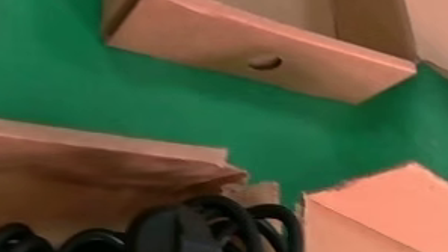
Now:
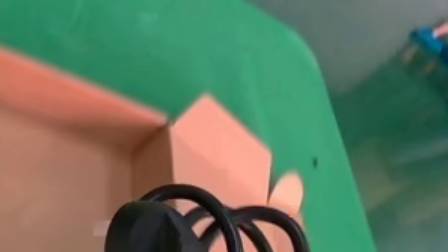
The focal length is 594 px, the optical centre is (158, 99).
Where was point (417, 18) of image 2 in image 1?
out of view
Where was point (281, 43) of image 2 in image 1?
out of view
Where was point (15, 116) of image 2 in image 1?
out of view
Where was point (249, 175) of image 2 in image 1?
out of view
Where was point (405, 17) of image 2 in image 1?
out of view
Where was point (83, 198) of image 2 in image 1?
out of view
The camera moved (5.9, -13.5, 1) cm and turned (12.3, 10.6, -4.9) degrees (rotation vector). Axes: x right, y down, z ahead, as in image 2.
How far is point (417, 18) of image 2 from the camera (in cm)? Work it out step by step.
In image 1: out of view, so can't triangulate
Estimated depth ≈ 419.3 cm
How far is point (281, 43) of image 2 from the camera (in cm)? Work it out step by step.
In image 1: out of view, so can't triangulate
Estimated depth ≈ 83.4 cm
